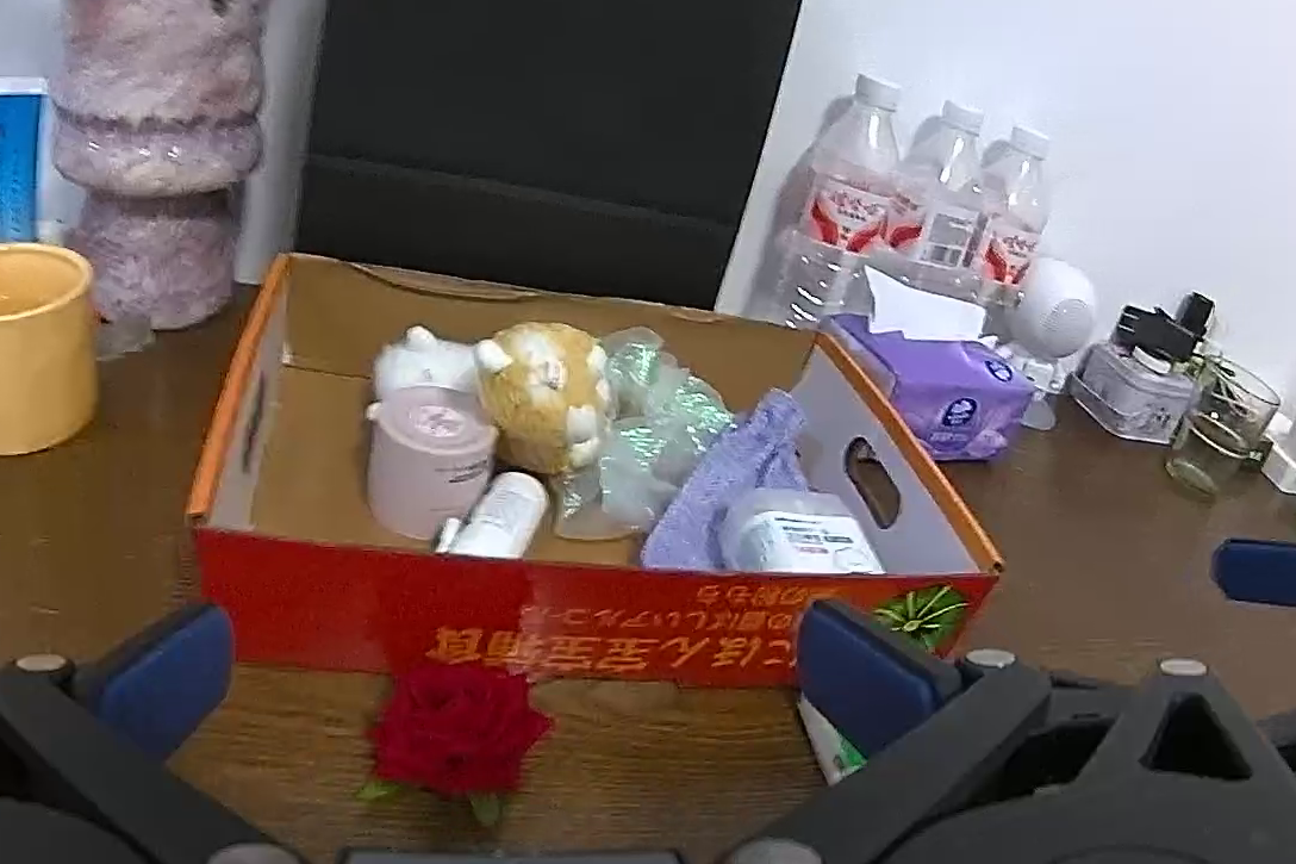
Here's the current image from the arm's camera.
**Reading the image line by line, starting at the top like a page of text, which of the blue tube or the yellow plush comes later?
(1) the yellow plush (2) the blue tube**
1

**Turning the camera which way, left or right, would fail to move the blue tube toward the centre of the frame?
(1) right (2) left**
1

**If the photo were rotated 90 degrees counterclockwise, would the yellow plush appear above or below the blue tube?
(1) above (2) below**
1

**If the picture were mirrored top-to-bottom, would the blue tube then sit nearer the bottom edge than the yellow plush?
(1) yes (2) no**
1

